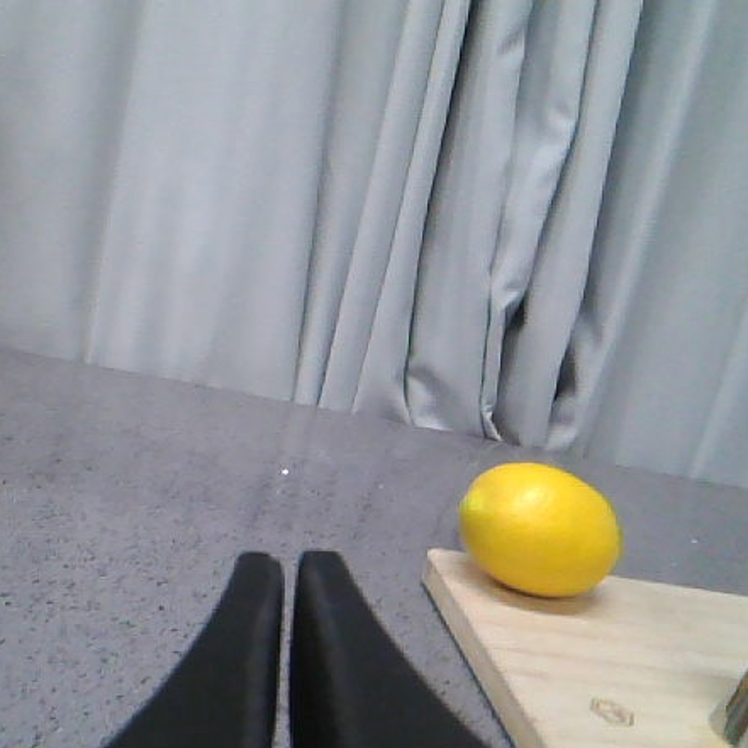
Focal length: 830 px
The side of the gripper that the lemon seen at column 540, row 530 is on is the right.
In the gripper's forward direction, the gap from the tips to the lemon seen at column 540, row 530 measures 250 mm.
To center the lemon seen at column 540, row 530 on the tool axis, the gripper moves 123 mm to the right and 139 mm down.
